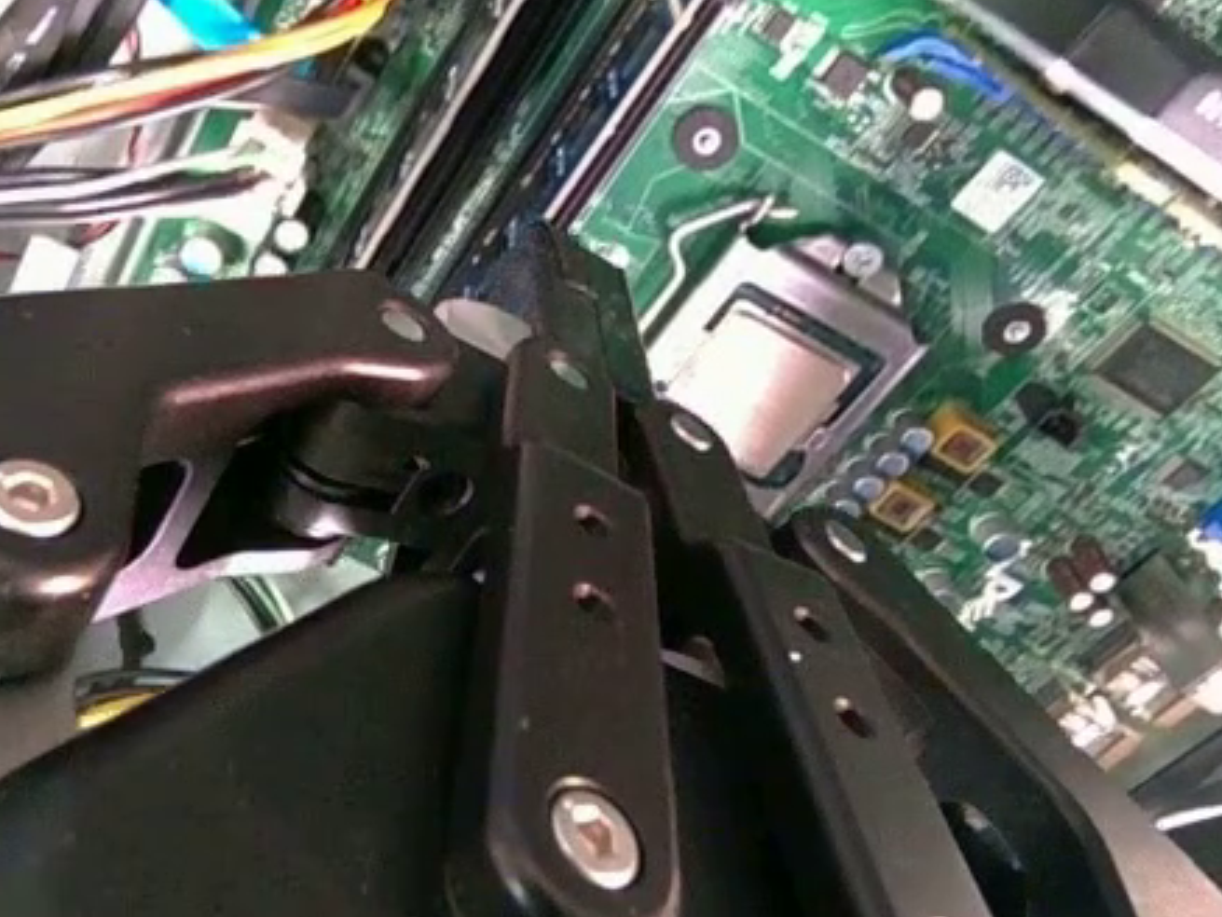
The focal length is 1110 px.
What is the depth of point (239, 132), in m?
0.180
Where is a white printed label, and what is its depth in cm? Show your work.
Position in the image: (1002, 185)
Endpoints: (970, 219), (1023, 166)
Size in pixels = sqrt((1023 - 970)**2 + (219 - 166)**2) = 75 px
True size ~ 1.3 cm
Depth = focal length * true size / size in pixels = 1110 * 1.3 / 75 = 19.2 cm
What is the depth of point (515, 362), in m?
0.126
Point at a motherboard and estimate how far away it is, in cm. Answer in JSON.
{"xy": [929, 37], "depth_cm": 17.5}
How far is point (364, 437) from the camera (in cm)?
11.3
